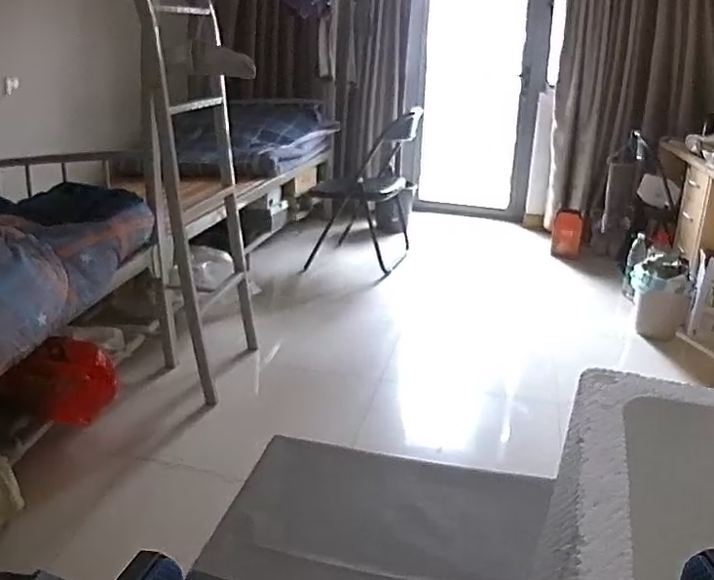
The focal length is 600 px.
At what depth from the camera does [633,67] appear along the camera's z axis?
3102 mm

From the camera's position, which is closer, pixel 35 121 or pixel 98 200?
pixel 98 200

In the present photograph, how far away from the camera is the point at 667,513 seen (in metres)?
0.22

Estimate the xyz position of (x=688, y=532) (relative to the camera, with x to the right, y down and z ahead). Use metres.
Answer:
(0.147, 0.105, 0.222)

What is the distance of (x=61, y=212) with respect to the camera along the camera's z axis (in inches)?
64.40

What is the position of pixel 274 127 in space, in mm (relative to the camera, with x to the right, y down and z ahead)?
(-468, -907, 3237)

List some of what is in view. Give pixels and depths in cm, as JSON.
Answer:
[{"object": "white foam box", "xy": [597, 482], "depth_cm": 17.7}]

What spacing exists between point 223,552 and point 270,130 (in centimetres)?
306.0

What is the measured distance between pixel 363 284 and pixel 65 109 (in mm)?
1699

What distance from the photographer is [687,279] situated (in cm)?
222.8

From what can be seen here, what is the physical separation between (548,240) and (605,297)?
0.81m

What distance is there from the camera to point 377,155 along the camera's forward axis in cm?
310.1

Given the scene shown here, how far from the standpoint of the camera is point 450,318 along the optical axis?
2440 millimetres

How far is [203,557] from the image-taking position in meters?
0.34

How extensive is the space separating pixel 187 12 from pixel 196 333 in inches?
38.83

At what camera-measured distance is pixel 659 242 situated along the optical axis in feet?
8.68

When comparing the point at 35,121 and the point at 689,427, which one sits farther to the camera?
the point at 35,121

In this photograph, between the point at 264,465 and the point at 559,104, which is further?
the point at 559,104
